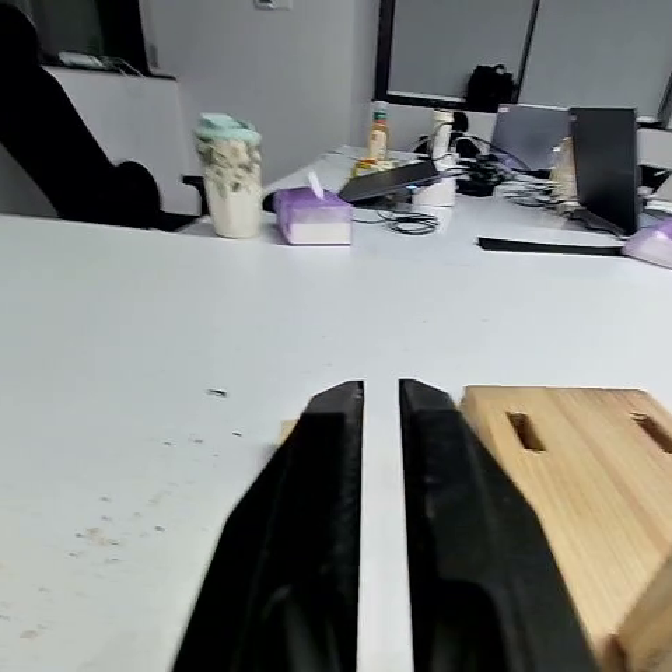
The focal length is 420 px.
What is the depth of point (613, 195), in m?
0.89
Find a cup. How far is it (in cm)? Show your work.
Pixel: (230, 140)
Opposite edges: (205, 176), (261, 176)
Span in the image = 261 - 205 = 56 px
True span ~ 7.4 cm
Distance = focal length * true span / span in the image = 420 * 7.4 / 56 = 55.5 cm
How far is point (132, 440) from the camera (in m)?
0.26
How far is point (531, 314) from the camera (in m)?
0.48
